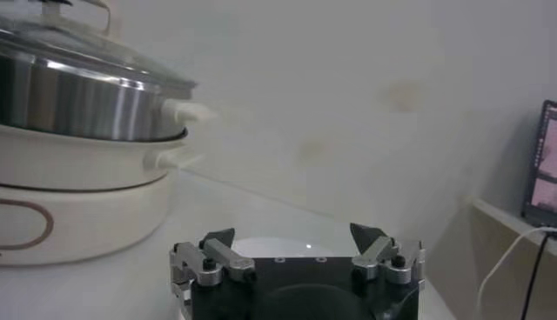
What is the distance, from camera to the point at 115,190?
0.315 m

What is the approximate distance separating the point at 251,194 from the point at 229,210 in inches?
4.71

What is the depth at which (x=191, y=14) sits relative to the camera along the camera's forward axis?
638 millimetres

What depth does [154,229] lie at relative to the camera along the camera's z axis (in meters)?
0.410

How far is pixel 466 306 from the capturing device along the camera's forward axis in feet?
2.427

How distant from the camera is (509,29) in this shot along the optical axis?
59.6 centimetres

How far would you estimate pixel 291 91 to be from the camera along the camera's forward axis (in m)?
0.647

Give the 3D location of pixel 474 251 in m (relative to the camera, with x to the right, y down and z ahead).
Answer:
(0.478, 0.213, 0.700)

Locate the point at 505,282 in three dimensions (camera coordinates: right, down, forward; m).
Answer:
(0.512, 0.266, 0.647)

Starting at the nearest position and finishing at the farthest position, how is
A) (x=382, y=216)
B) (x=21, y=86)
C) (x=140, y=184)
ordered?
(x=21, y=86), (x=140, y=184), (x=382, y=216)

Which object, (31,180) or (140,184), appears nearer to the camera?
(31,180)

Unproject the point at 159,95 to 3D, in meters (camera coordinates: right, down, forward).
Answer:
(-0.135, -0.078, 0.319)

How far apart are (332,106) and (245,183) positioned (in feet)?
0.884

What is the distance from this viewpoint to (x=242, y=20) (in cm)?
63.5

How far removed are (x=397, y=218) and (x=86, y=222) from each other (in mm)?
633

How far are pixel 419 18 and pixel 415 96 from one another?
0.531 feet

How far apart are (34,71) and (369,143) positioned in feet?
1.937

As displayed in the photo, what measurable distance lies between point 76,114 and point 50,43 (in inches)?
2.46

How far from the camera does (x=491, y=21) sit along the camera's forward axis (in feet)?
1.950

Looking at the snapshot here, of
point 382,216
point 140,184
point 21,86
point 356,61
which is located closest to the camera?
point 21,86

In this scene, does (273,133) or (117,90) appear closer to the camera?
(117,90)

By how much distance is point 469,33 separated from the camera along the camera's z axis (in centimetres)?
60.2

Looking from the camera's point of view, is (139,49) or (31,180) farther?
(139,49)
